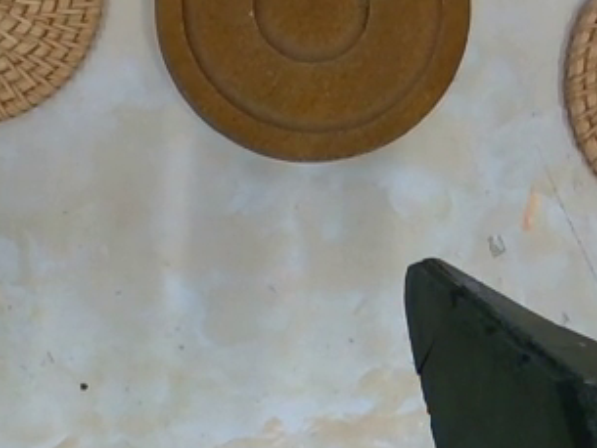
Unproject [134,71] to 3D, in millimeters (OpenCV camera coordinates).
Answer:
(-58, -54, 261)

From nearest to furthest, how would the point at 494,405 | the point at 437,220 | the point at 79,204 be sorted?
the point at 494,405 → the point at 79,204 → the point at 437,220

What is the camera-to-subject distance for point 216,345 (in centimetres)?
26.7

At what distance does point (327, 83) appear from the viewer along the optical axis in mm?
266

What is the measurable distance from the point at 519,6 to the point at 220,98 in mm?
116

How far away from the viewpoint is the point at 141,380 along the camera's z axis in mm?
263

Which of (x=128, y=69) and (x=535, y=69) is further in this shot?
(x=535, y=69)

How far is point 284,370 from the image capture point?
272 millimetres

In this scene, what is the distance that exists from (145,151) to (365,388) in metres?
0.11

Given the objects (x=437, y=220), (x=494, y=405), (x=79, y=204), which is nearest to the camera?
(x=494, y=405)

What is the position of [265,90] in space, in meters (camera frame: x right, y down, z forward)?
(-0.012, -0.046, 0.262)

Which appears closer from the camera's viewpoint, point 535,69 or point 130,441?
point 130,441

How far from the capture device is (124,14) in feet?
0.85

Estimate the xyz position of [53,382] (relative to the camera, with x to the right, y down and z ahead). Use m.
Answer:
(-0.084, 0.055, 0.257)

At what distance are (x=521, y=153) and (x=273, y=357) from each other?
11.5 cm

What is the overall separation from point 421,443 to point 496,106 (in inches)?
4.80

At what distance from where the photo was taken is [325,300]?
0.27 meters

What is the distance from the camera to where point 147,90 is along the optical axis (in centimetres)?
26.2

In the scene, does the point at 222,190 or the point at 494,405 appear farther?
the point at 222,190

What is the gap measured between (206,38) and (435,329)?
0.15 meters

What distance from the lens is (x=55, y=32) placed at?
251 mm

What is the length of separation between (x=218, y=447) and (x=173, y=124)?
4.46 inches

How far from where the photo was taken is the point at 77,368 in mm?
259
